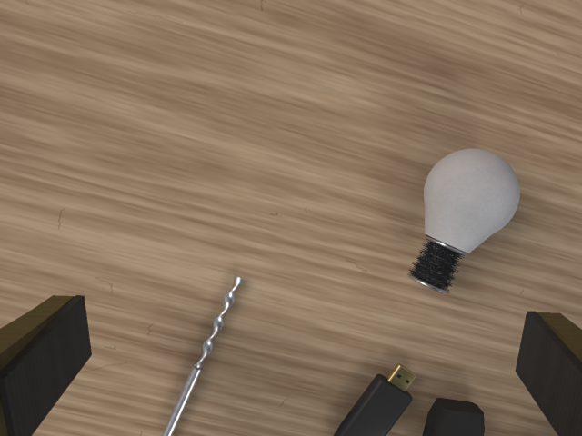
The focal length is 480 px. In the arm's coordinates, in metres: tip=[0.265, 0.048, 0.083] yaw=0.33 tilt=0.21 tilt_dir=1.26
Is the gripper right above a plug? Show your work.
Plug: at (379, 404)
Spot straight below the gripper: (288, 289)
Gap right in the picture: about 0.031 m
Gap up in the picture: about -0.038 m
Picture right, in the arm's axes = (cos(yaw), sin(yaw)) = (cos(0.33), sin(0.33)) = (0.946, 0.324)
Picture up, in the arm's axes = (-sin(yaw), cos(yaw)) = (-0.324, 0.946)
Move = gap right * picture right + gap up * picture up = 0.031 * (0.946, 0.324) + (-0.038) * (-0.324, 0.946) = (0.042, -0.026) m
Target = tip + move = (0.265, 0.048) + (0.042, -0.026) = (0.307, 0.022) m
Length of the move = sqrt(0.042^2 + (-0.026)^2) = 0.049 m
Lined up (within 0.02 m)? 0.049 >= 0.02, so no
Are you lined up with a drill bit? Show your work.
Drill bit: at (200, 361)
Spot straight below the gripper: (288, 289)
Gap right in the picture: about -0.028 m
Gap up in the picture: about -0.023 m
Picture right, in the arm's axes = (cos(yaw), sin(yaw)) = (cos(0.33), sin(0.33)) = (0.946, 0.324)
Picture up, in the arm's axes = (-sin(yaw), cos(yaw)) = (-0.324, 0.946)
Move = gap right * picture right + gap up * picture up = -0.028 * (0.946, 0.324) + (-0.023) * (-0.324, 0.946) = (-0.019, -0.031) m
Target = tip + move = (0.265, 0.048) + (-0.019, -0.031) = (0.246, 0.017) m
Length of the move = sqrt((-0.019)^2 + (-0.031)^2) = 0.036 m
Lined up (within 0.02 m)? 0.036 >= 0.02, so no
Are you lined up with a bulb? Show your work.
Bulb: at (462, 212)
Spot straight below the gripper: (288, 289)
Gap right in the picture: about 0.046 m
Gap up in the picture: about 0.030 m
Picture right, in the arm's axes = (cos(yaw), sin(yaw)) = (cos(0.33), sin(0.33)) = (0.946, 0.324)
Picture up, in the arm's axes = (-sin(yaw), cos(yaw)) = (-0.324, 0.946)
Move = gap right * picture right + gap up * picture up = 0.046 * (0.946, 0.324) + 0.030 * (-0.324, 0.946) = (0.034, 0.043) m
Target = tip + move = (0.265, 0.048) + (0.034, 0.043) = (0.299, 0.091) m
Length of the move = sqrt(0.034^2 + 0.043^2) = 0.055 m
Lined up (within 0.02 m)? 0.055 >= 0.02, so no
